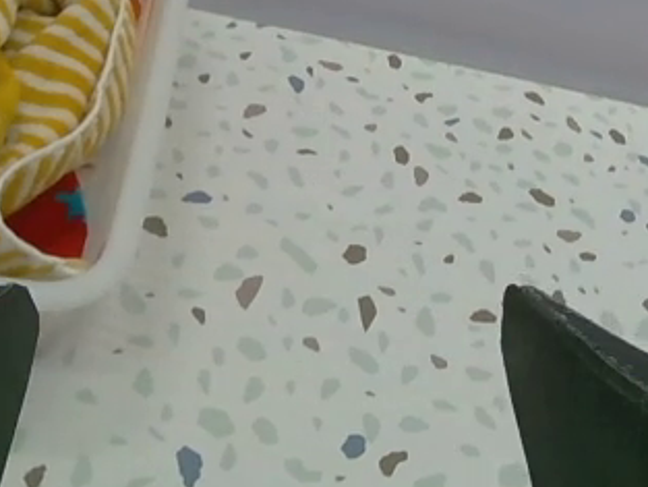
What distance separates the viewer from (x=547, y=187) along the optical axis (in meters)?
0.630

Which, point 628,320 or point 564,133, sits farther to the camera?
point 564,133

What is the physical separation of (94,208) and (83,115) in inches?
2.34

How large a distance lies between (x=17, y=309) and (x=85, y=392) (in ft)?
0.989

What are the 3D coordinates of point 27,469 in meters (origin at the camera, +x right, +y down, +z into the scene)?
(-0.142, 0.108, 0.394)

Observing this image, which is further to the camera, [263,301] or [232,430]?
[263,301]

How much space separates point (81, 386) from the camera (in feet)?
1.402

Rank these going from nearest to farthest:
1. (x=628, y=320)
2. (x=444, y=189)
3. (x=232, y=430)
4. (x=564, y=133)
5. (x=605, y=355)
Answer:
(x=605, y=355), (x=232, y=430), (x=628, y=320), (x=444, y=189), (x=564, y=133)

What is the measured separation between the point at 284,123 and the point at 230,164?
0.066 m

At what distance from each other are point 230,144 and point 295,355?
175 millimetres

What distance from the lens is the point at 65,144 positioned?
389 millimetres

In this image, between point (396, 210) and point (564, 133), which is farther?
point (564, 133)

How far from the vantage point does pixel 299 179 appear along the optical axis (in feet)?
1.861

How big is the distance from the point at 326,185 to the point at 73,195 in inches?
7.24

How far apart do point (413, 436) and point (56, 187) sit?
243 mm

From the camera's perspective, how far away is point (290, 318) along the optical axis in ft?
1.604

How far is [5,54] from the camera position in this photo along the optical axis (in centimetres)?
43.4

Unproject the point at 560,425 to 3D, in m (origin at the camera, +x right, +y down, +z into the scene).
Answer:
(0.034, 0.026, 0.118)

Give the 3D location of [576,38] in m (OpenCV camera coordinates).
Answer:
(0.232, -0.188, 0.729)

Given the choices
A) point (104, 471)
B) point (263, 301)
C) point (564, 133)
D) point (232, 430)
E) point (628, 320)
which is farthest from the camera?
point (564, 133)

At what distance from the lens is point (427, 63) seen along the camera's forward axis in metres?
0.700

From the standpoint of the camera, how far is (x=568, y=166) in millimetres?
653

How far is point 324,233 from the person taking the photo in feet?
1.771
